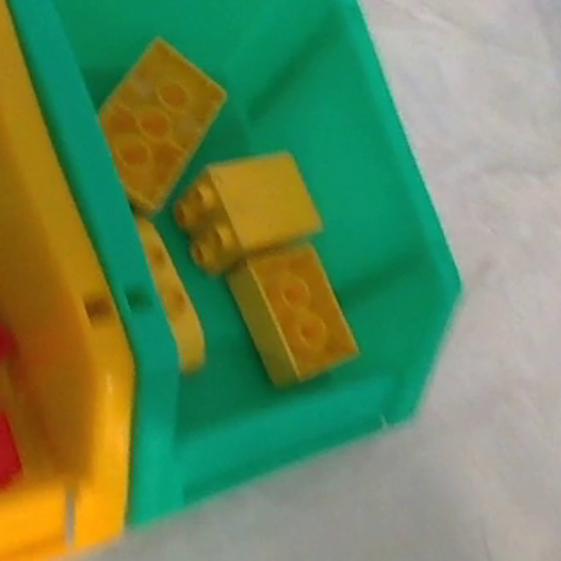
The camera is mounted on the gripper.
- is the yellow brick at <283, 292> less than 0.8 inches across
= No
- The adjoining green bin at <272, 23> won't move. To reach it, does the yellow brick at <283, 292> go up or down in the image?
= up
